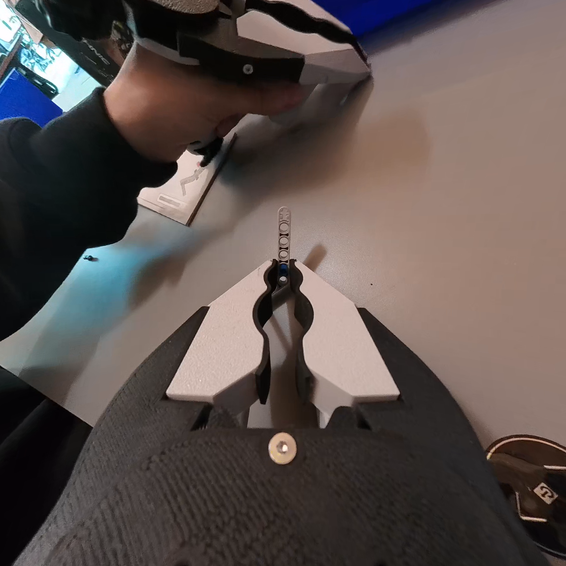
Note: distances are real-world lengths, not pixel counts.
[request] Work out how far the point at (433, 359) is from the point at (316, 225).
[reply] 103 mm
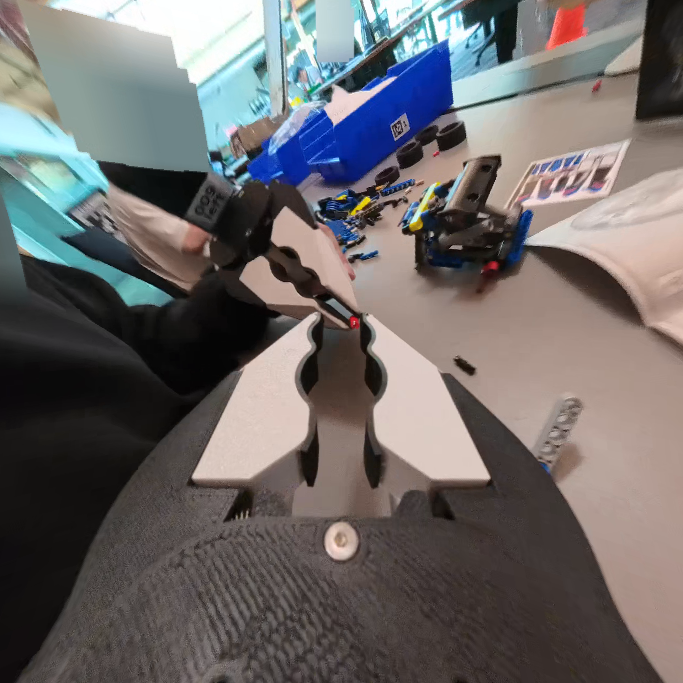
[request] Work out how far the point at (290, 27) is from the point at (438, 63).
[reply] 5864 mm
